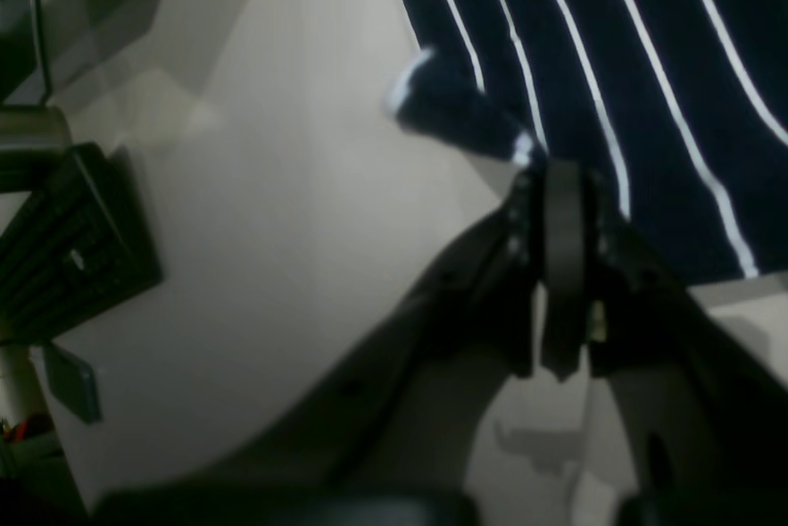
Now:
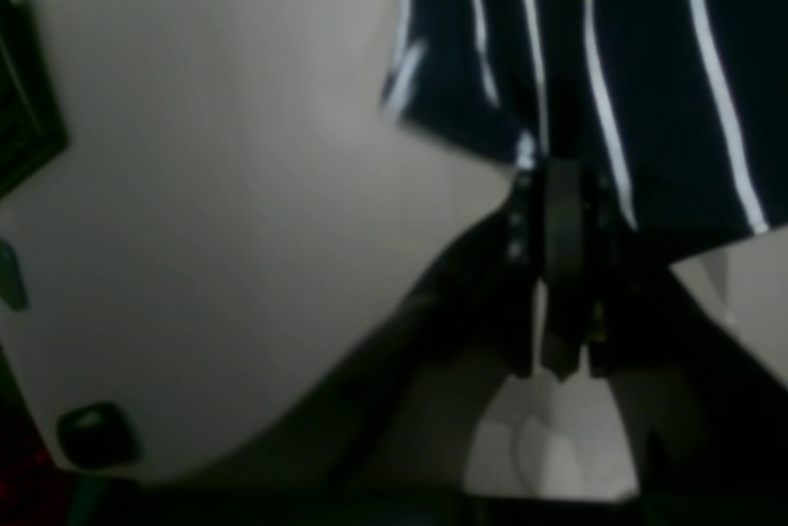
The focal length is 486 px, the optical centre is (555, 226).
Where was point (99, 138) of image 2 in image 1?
[183, 272]
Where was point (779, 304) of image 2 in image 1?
hidden
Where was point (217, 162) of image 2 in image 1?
[283, 292]
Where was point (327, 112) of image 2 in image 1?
[377, 253]
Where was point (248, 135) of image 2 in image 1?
[311, 270]
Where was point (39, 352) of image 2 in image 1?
[103, 460]
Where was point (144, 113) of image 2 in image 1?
[223, 253]
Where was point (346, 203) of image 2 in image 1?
hidden
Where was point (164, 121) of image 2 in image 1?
[240, 259]
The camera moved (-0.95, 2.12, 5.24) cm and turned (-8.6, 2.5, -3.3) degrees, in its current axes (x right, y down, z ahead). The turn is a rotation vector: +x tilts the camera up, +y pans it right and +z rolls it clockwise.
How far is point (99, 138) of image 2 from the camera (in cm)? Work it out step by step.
Match in image 1: (183, 272)
Lens distortion: too large to triangulate
Depth ≈ 32.2 cm
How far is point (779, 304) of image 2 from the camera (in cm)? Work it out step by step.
Match in image 1: hidden, so can't triangulate
Depth ≈ 16.1 cm
